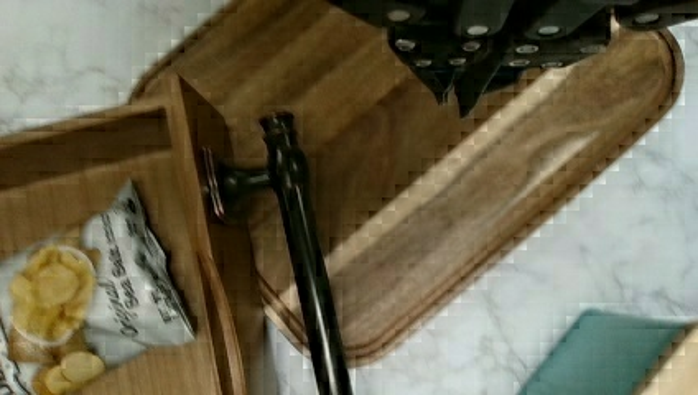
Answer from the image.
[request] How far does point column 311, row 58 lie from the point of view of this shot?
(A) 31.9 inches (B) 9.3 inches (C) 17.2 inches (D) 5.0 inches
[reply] (C)
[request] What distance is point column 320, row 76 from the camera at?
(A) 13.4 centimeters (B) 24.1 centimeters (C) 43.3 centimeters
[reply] (C)
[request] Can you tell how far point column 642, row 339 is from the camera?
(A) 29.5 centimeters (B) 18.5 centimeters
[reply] (A)
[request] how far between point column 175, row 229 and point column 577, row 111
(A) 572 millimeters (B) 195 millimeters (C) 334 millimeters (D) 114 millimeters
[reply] (C)
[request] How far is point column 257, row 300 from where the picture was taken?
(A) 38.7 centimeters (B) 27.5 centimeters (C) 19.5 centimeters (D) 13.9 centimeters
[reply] (A)
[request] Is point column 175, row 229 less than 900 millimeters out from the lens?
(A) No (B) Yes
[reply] (B)
